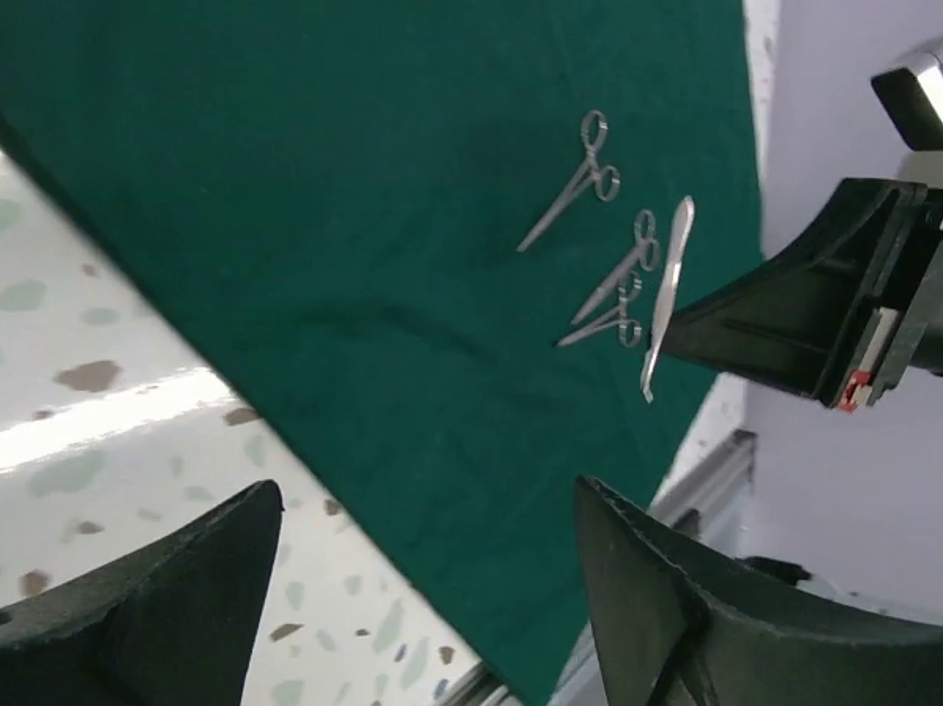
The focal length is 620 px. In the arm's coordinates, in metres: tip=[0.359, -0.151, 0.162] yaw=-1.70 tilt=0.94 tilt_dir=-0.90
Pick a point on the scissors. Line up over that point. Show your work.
Scissors: at (603, 177)
Spot straight below the gripper: (187, 382)
Error right in the image ≈ 0.312 m
Error up in the image ≈ 0.105 m
Image right, in the arm's axes = (cos(yaw), sin(yaw)) = (cos(-1.70), sin(-1.70)) = (-0.129, -0.992)
Image up, in the arm's axes = (-sin(yaw), cos(yaw)) = (0.992, -0.129)
Move = error right * image right + error up * image up = 0.312 * (-0.129, -0.992) + 0.105 * (0.992, -0.129) = (0.064, -0.323) m
Target = tip + move = (0.359, -0.151) + (0.064, -0.323) = (0.423, -0.474) m
Distance to move = sqrt(0.064^2 + (-0.323)^2) = 0.329 m
Lined up already (within 0.02 m)? 0.329 >= 0.02, so no
